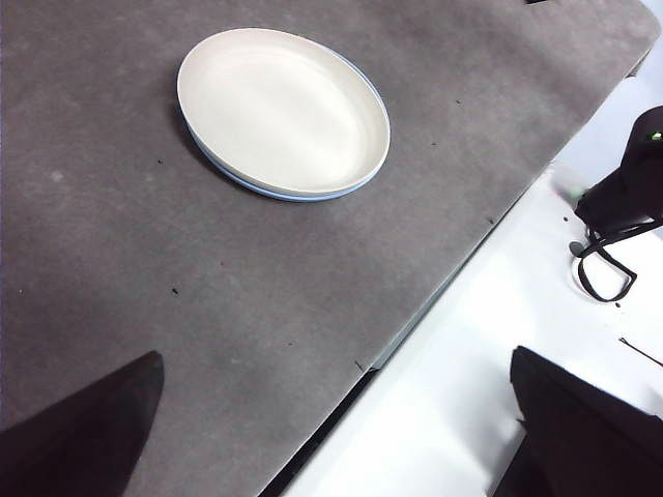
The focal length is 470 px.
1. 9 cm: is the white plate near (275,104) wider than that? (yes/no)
Yes
